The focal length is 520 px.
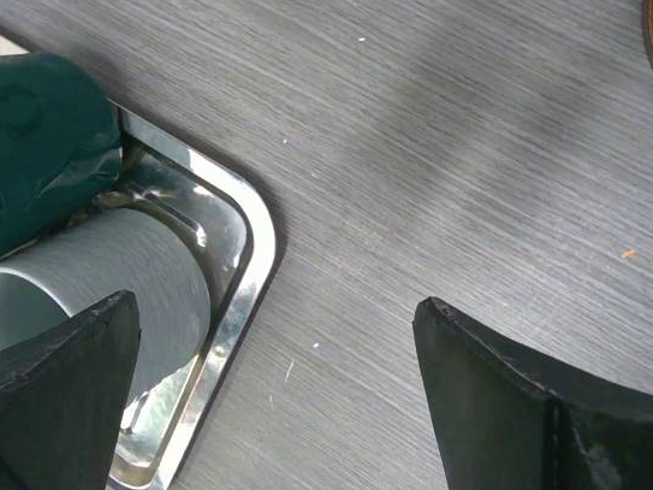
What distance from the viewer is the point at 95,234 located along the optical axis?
9.83 inches

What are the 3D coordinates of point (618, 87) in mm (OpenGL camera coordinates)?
(108, 58, -200)

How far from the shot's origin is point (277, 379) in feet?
0.967

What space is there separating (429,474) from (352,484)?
0.153 ft

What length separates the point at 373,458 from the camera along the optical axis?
289 mm

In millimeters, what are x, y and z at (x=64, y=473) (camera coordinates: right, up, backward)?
(-50, -44, -95)

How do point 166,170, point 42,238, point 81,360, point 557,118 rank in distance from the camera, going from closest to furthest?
1. point 81,360
2. point 557,118
3. point 42,238
4. point 166,170

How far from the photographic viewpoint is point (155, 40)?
0.256 m

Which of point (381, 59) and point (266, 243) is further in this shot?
point (266, 243)

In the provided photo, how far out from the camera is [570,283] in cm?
22.6

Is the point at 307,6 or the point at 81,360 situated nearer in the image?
the point at 81,360

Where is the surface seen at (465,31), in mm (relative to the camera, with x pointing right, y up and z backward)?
(55, 84, -210)

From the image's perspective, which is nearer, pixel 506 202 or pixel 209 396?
pixel 506 202

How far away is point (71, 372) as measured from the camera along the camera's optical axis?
0.324ft

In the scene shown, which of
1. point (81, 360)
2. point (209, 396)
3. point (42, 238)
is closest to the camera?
point (81, 360)

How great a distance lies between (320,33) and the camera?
0.750 ft

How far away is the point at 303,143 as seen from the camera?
247 mm

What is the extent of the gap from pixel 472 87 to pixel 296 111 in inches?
3.07

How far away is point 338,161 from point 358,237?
0.037m

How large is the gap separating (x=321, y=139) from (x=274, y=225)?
0.168ft

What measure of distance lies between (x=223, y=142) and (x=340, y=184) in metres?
0.065

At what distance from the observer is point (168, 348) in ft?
0.842

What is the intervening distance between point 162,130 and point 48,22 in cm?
9.4
